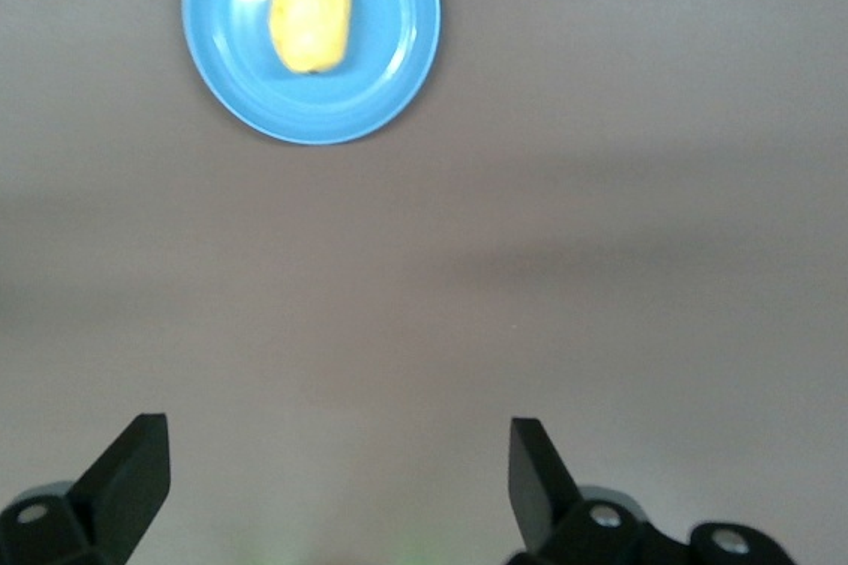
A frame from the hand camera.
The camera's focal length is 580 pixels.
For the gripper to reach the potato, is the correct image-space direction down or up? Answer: up
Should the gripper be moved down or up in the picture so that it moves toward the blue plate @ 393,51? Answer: up
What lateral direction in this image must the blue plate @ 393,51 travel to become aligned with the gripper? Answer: left
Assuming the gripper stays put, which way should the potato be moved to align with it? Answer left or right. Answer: right
